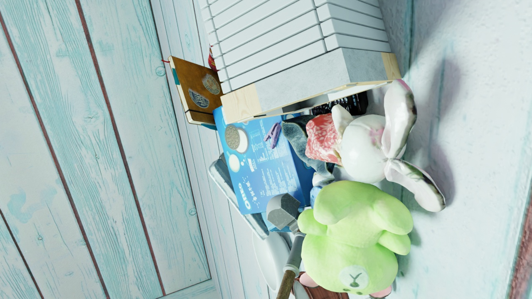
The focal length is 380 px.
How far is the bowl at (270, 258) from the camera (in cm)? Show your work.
Edges: (265, 238), (278, 290)
True size across the view: about 14.0 cm
Size in the image = sqrt((278 - 265)^2 + (290 - 238)^2) = 54 px
Distance from the camera = focal length * true size / size in the image = 380 * 14.0 / 54 = 98.5 cm
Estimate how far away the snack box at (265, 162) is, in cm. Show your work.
Edges: (263, 117), (263, 212)
True size across the view: about 18.8 cm
Size in the image = 212 - 117 = 95 px
Distance from the camera = focal length * true size / size in the image = 380 * 18.8 / 95 = 75.2 cm
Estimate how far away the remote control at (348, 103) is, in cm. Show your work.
Edges: (311, 113), (367, 97)
True size across the view: about 8.5 cm
Size in the image = sqrt((367 - 311)^2 + (113 - 97)^2) = 58 px
Distance from the camera = focal length * true size / size in the image = 380 * 8.5 / 58 = 55.7 cm
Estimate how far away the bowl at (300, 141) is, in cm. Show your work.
Edges: (301, 115), (325, 177)
True size across the view: about 10.3 cm
Size in the image = sqrt((325 - 301)^2 + (177 - 115)^2) = 66 px
Distance from the camera = focal length * true size / size in the image = 380 * 10.3 / 66 = 59.3 cm
